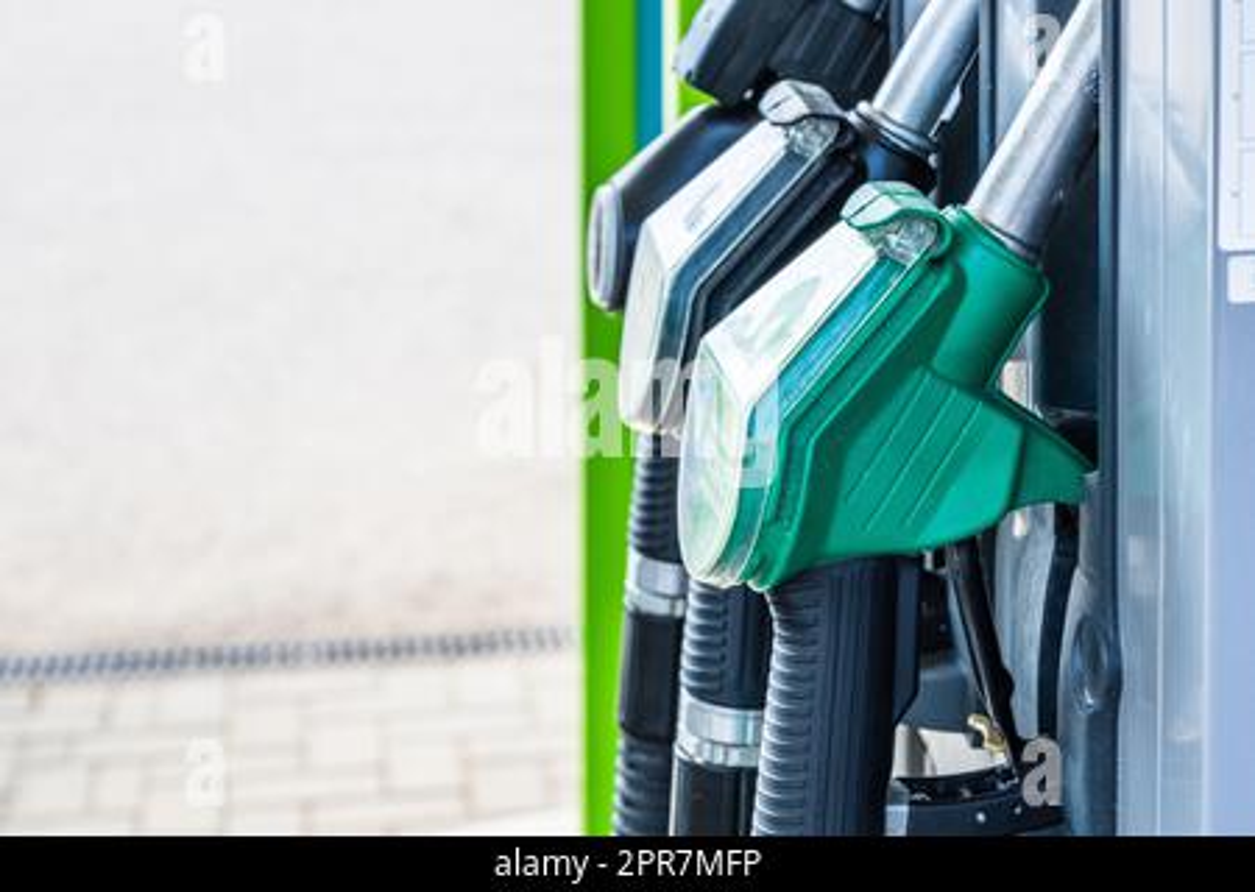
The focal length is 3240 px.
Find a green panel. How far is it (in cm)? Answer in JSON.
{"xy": [871, 400], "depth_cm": 122.9}
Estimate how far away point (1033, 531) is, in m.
1.347
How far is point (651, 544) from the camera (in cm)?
159.3
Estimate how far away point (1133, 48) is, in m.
1.213
